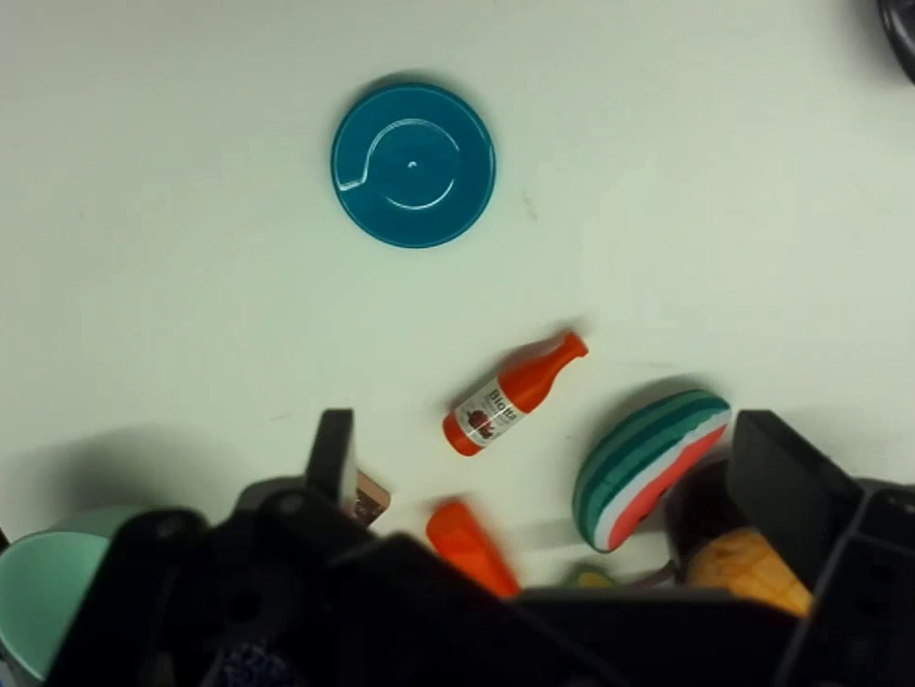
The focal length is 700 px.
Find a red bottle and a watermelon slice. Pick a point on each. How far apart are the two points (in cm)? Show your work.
Red bottle: pixel (512, 397), depth ≈ 45.1 cm
Watermelon slice: pixel (645, 468), depth ≈ 45.0 cm
Gap in the image plane ≈ 9.7 cm
Depth gap = 45.1 − 45.0 = 0.1 cm
Distance = √(gap in the image plane² + depth gap²) = √(9.7² + 0.1²) = 9.7 cm
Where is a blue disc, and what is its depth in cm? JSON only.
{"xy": [414, 166], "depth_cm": 42.8}
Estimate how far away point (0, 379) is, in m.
0.54
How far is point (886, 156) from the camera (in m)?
0.39
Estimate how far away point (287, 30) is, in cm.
40.9
